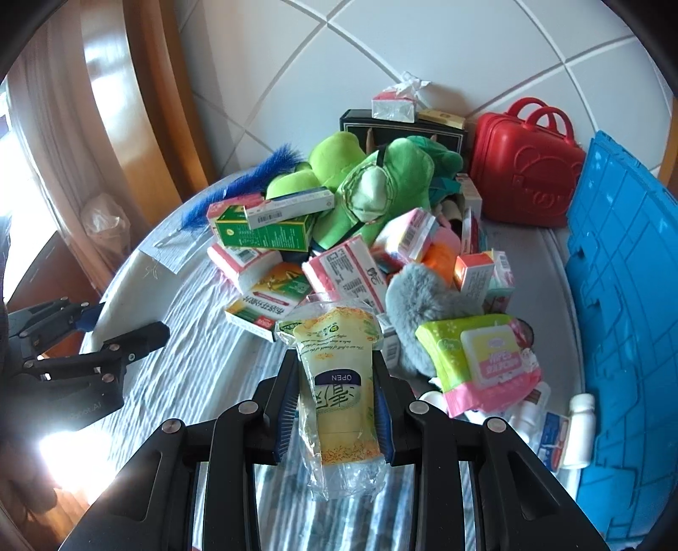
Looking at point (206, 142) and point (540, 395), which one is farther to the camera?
point (206, 142)

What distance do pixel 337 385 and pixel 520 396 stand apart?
238 millimetres

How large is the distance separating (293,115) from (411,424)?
30.54 inches

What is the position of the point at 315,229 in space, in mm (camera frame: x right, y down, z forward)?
(-29, -95, 403)

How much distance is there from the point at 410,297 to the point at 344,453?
7.55 inches

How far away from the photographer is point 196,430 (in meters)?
0.068

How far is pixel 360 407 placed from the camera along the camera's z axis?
0.102m

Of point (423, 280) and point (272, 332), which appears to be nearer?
point (423, 280)

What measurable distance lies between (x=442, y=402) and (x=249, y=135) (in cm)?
84.9

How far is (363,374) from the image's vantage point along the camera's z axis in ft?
0.357

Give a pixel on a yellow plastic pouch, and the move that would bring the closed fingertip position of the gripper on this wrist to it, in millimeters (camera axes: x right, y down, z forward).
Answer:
(339, 381), offset (1, 2, -24)

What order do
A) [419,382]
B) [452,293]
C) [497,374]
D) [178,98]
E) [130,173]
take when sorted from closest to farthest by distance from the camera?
[497,374] < [452,293] < [419,382] < [178,98] < [130,173]

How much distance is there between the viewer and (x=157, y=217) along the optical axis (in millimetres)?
886

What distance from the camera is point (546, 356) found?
29.4cm

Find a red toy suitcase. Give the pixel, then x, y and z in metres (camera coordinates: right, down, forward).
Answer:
(526, 169), at (0.375, -0.235, 0.367)

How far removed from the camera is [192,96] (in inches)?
21.65

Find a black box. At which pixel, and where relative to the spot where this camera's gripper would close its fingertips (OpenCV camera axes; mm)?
[406,126], offset (151, -378, 327)

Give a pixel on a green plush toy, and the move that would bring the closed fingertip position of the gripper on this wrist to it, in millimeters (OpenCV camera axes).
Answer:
(381, 186), offset (69, -187, 228)

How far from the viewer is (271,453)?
6.4 cm

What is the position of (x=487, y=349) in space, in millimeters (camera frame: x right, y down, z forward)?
(158, 61, 231)

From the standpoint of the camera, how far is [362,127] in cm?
48.2

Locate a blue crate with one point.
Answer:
[626,321]
